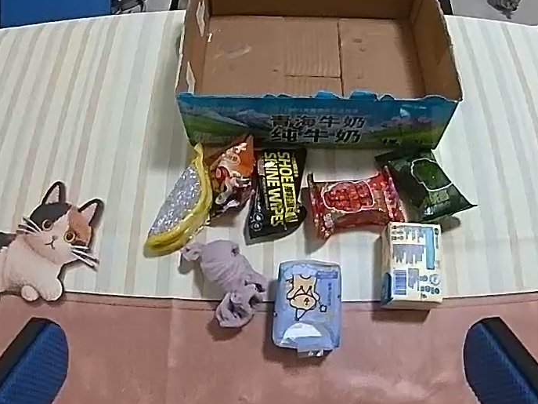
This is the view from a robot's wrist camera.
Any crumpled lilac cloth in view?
Yep
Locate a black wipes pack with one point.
(279, 194)
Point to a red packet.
(352, 202)
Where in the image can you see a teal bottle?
Not in view
